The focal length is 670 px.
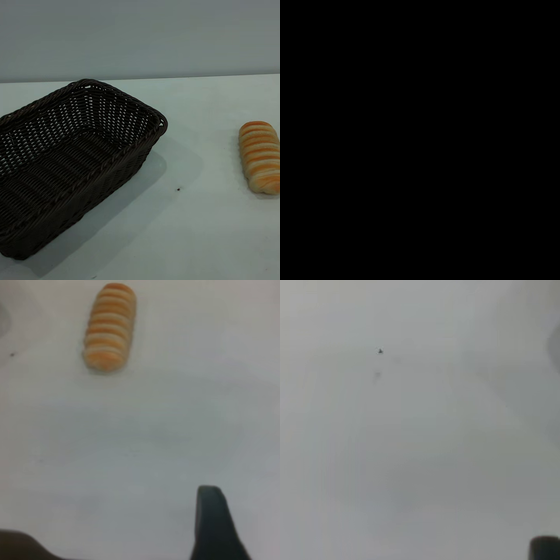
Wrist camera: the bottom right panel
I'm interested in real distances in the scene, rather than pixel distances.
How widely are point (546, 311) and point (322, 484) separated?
0.219 metres

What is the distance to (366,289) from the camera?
21.32 inches

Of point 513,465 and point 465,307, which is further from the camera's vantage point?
point 465,307

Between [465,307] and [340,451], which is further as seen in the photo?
[465,307]

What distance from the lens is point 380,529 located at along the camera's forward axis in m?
0.442

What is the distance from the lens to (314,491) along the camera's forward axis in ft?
1.506

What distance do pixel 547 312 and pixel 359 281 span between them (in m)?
0.153

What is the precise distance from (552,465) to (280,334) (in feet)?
0.760

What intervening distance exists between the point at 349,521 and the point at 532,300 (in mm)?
227

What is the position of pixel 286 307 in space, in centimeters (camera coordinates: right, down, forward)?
(-10.5, -8.9, 53.7)

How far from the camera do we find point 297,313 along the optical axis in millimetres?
534

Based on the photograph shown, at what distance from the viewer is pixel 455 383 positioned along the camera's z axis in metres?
0.494

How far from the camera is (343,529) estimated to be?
0.444 metres

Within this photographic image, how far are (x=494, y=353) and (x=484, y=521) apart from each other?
135mm

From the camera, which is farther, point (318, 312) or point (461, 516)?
point (318, 312)

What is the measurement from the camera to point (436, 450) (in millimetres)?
467

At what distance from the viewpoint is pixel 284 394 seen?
0.498 m

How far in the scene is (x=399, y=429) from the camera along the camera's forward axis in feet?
1.567

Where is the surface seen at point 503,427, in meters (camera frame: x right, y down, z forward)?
(0.059, 0.005, 0.473)

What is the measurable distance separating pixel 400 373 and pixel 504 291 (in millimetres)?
111

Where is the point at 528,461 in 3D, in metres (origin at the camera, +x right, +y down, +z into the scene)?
(0.075, 0.029, 0.459)
